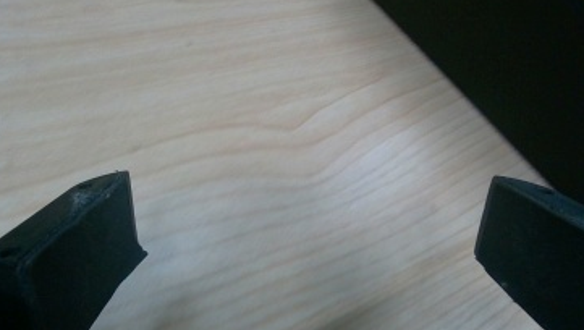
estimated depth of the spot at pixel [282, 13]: 8in.
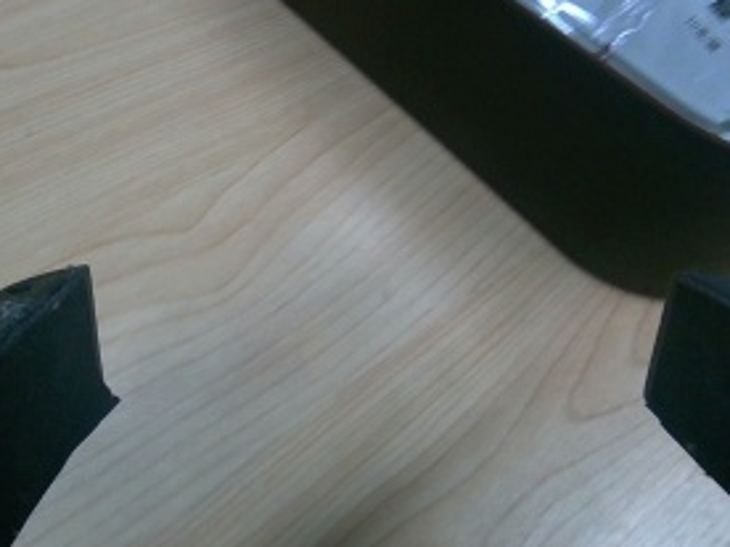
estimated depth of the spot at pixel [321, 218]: 7in.
